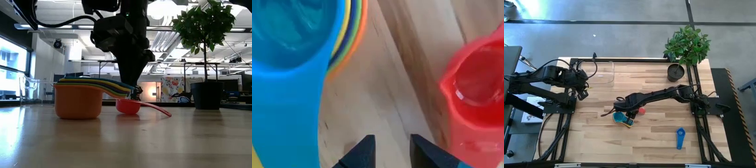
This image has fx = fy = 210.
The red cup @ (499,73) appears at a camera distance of 14 centimetres.
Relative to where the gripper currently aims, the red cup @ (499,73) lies 7 centimetres to the right and 3 centimetres up.
